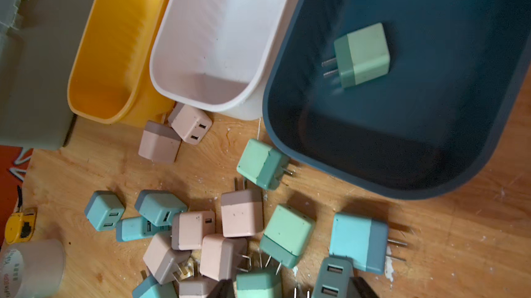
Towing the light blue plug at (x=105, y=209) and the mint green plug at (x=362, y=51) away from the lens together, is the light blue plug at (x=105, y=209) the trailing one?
No.

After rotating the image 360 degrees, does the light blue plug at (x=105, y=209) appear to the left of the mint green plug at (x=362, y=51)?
Yes.

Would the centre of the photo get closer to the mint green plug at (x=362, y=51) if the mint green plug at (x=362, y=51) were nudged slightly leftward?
Yes.

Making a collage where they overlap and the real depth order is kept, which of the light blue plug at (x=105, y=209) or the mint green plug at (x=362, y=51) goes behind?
The light blue plug.

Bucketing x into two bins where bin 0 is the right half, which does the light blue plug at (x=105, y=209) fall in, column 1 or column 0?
Column 1.

